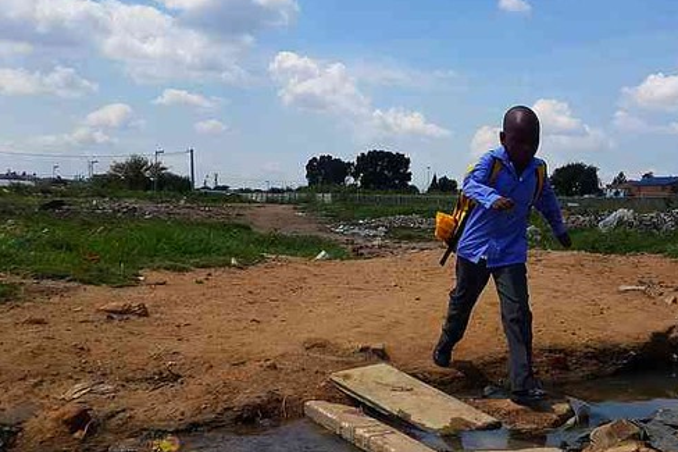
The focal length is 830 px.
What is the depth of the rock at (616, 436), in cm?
460.2
